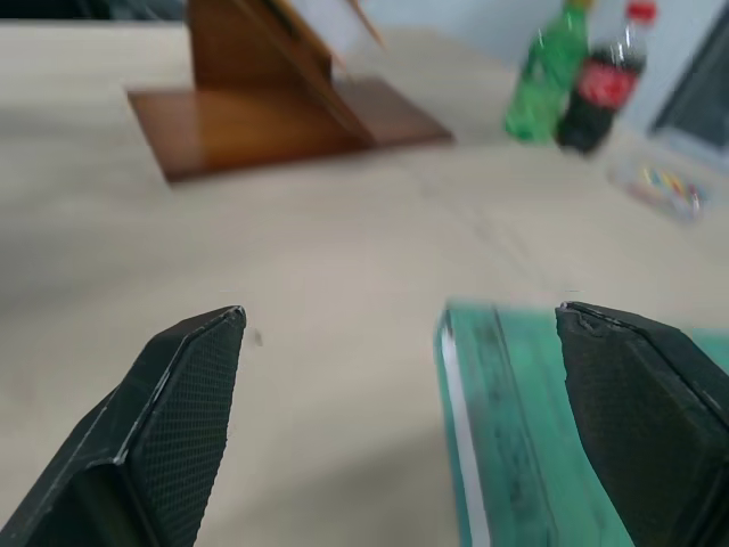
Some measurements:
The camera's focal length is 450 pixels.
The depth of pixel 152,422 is 61 millimetres.
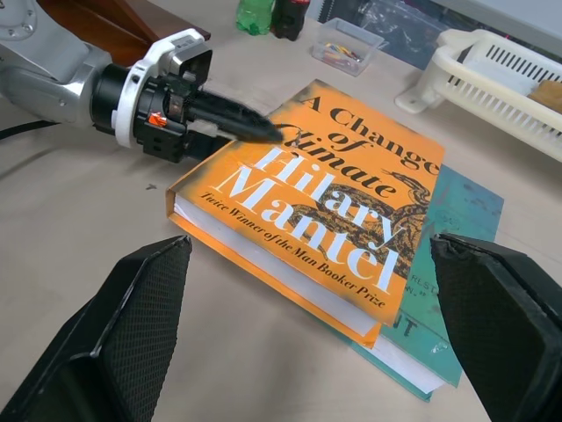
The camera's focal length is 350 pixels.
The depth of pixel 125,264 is 77 millimetres.
